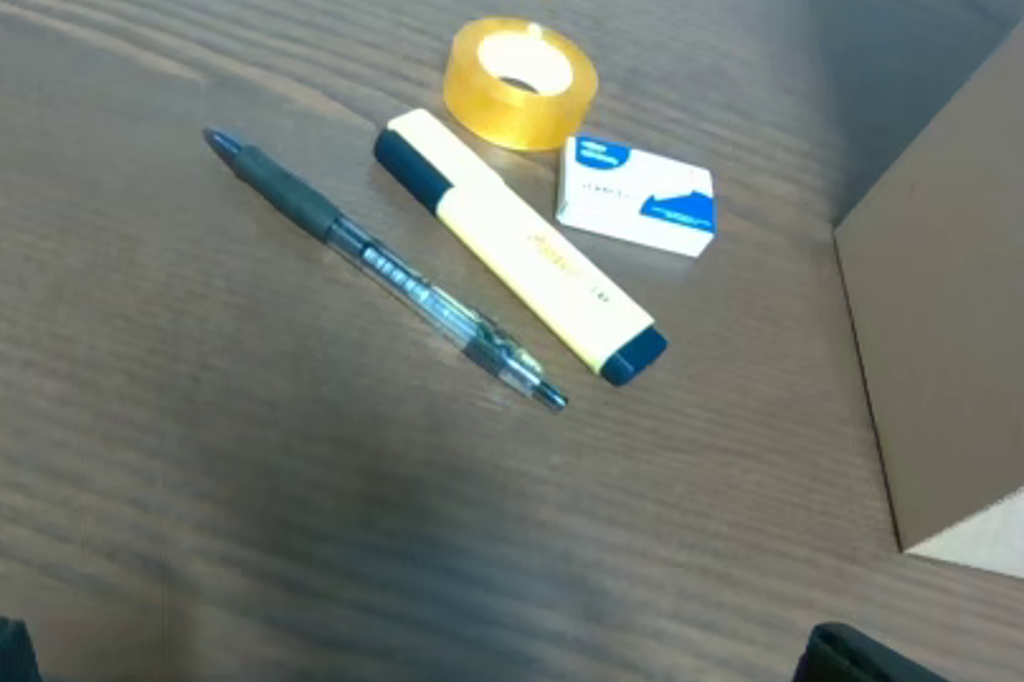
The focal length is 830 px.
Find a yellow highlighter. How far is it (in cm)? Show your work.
Position in the image: (541, 264)
Edges: (392, 119), (646, 367)
Size in pixels = sqrt((646 - 392)^2 + (367 - 119)^2) = 355 px
Actual size: about 11.6 cm
Distance = focal length * actual size / size in pixels = 830 * 11.6 / 355 = 27.1 cm
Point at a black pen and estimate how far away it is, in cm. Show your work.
Position in the image: (305, 206)
Edges: (209, 130), (564, 404)
Size in pixels = sqrt((564 - 209)^2 + (404 - 130)^2) = 448 px
Actual size: about 14.4 cm
Distance = focal length * actual size / size in pixels = 830 * 14.4 / 448 = 26.7 cm
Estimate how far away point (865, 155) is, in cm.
34.9
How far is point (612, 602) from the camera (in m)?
0.21
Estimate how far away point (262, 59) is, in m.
0.30
